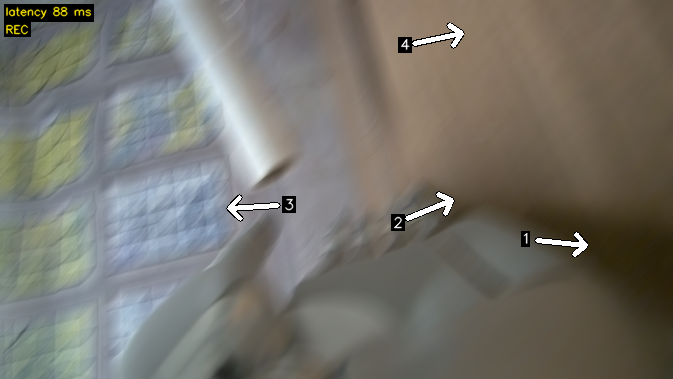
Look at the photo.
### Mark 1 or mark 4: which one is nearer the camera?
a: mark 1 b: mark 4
a

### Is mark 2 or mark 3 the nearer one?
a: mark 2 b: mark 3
a

